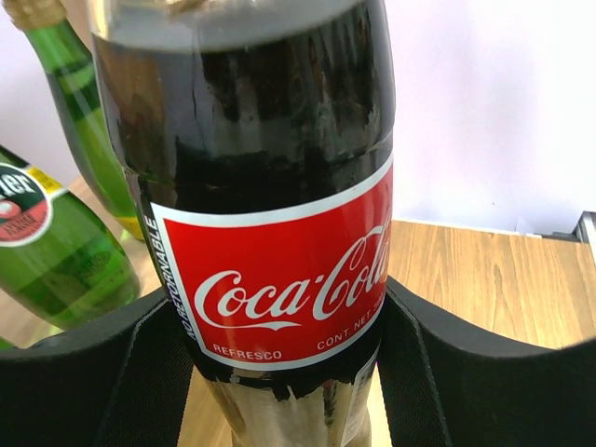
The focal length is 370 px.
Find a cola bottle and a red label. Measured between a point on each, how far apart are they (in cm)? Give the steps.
Cola bottle: at (249, 109), depth ≈ 5.5 cm
Red label: at (280, 288), depth ≈ 7.4 cm
Gap across the image ≈ 3.0 cm
Depth gap = 7.4 - 5.5 = 1.9 cm
Total distance = sqrt(gap across the image^2 + depth gap^2) = sqrt(3.0^2 + 1.9^2) = 3.6 cm
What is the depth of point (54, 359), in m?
0.06
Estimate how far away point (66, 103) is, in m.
0.23
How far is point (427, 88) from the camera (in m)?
0.47
